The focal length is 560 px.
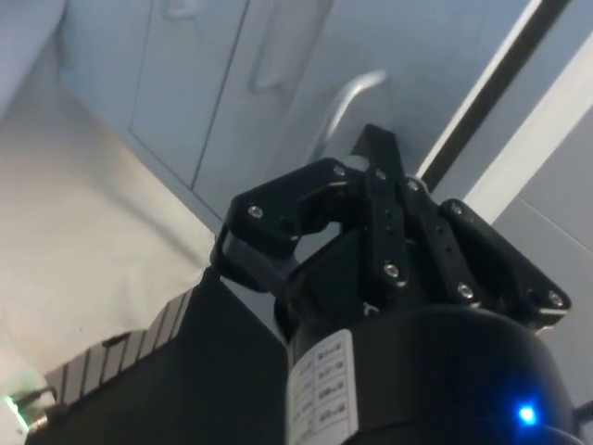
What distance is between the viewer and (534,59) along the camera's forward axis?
23.4cm

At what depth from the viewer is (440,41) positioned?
0.239m

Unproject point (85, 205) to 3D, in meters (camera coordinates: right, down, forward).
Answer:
(-0.240, -0.031, 0.639)

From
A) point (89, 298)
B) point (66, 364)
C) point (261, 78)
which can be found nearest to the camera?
point (261, 78)

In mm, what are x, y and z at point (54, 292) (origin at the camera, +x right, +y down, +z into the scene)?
(-308, 75, 717)

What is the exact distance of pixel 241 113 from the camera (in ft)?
1.201

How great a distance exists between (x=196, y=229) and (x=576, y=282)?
85.0 centimetres

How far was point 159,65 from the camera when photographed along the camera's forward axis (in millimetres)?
399

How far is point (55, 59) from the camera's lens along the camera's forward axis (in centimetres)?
47.4

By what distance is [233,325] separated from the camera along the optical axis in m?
1.183

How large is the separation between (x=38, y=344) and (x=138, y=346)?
11.53 inches

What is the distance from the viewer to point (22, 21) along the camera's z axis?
42.3 centimetres

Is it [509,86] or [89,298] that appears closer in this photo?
[509,86]

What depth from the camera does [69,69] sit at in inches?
18.74

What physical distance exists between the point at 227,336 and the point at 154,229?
45.0cm

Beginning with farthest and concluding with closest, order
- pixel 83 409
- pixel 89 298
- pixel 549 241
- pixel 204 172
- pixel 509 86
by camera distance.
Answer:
pixel 549 241, pixel 83 409, pixel 89 298, pixel 204 172, pixel 509 86

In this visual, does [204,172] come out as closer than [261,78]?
No

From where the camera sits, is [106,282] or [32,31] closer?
[32,31]

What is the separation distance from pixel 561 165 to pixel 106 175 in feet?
3.065

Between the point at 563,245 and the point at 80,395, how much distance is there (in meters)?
1.017

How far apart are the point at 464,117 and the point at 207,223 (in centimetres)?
23.5

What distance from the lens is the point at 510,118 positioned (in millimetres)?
250

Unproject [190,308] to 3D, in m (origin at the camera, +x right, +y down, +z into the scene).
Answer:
(-0.215, 0.150, 1.122)
